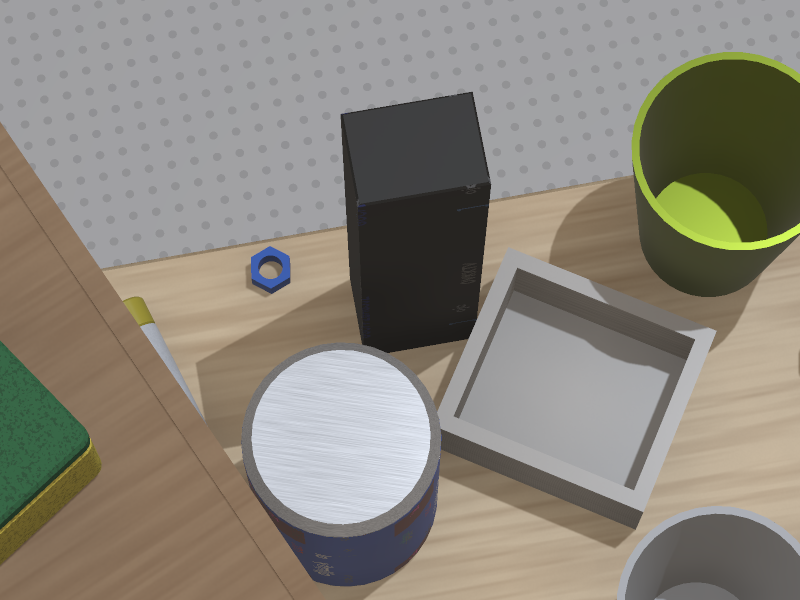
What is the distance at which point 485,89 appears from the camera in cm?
178.5

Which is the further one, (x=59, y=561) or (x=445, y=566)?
(x=445, y=566)

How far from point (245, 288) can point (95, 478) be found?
0.459 metres

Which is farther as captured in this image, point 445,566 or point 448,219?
point 445,566

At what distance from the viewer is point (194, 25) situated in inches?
70.78

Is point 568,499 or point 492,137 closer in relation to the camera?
point 568,499

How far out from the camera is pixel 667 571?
1047 mm

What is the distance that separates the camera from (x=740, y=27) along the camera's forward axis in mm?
1798

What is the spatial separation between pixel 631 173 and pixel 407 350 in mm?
692

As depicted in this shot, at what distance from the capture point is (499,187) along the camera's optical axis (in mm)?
1766

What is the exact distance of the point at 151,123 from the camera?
177.8 cm

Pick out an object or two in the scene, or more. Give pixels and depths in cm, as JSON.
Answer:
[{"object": "tray", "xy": [572, 387], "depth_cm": 109.4}, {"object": "box", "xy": [415, 220], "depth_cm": 93.6}]

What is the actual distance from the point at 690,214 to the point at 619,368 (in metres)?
0.074

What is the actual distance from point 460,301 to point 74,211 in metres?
0.756

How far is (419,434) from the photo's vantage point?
3.211ft

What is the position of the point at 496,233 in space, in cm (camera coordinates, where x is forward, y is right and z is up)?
(111.6, 4.1, 2.8)

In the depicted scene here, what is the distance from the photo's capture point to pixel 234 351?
110.2 cm

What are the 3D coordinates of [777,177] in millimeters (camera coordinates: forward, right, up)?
(1087, 154, 50)
